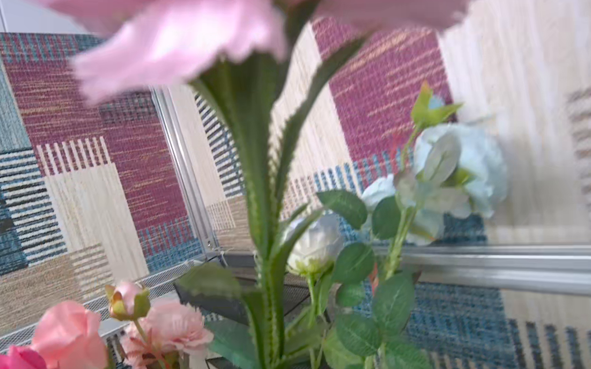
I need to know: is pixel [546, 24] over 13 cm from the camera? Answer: Yes
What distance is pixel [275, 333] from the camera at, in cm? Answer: 8.5 cm from the camera.
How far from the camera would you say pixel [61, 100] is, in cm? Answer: 65.7 cm or so.
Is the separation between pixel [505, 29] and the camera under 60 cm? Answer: Yes
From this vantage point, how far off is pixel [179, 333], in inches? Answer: Roughly 9.4 in from the viewpoint.
